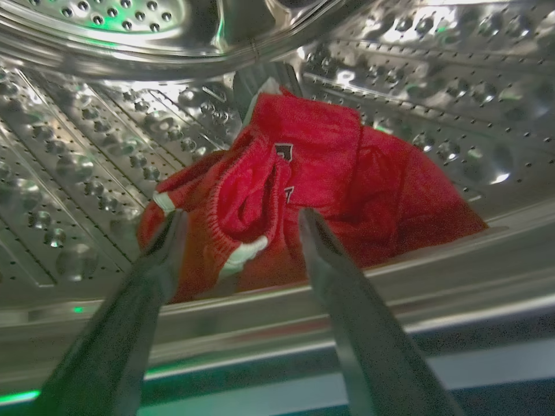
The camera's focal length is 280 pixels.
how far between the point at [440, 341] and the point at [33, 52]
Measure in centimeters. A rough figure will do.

34 centimeters

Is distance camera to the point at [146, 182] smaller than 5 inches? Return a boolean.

False

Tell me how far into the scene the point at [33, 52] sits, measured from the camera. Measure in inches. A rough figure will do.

9 inches

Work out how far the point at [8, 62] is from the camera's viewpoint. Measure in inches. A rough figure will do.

8 inches

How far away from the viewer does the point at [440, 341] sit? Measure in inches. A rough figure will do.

4 inches

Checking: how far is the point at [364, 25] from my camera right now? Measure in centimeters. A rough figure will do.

28 centimeters

